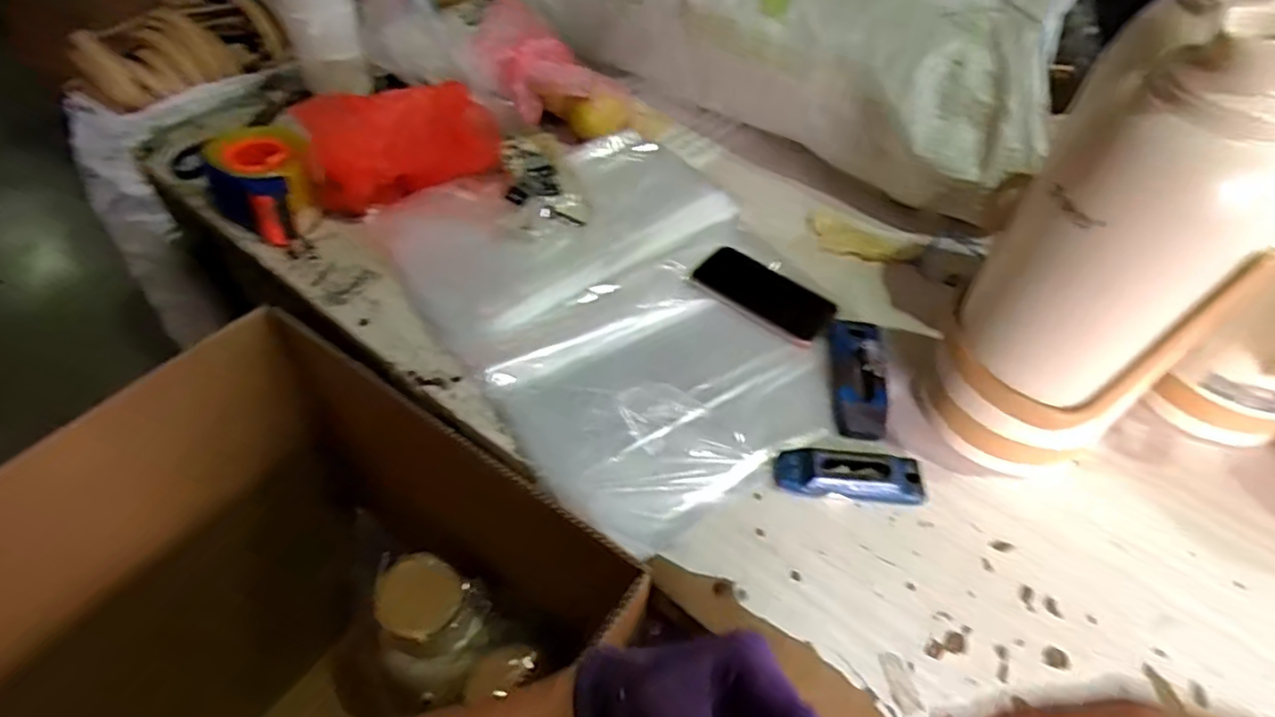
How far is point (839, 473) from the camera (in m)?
0.613
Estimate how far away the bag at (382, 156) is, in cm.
83.9
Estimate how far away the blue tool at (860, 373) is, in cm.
69.9
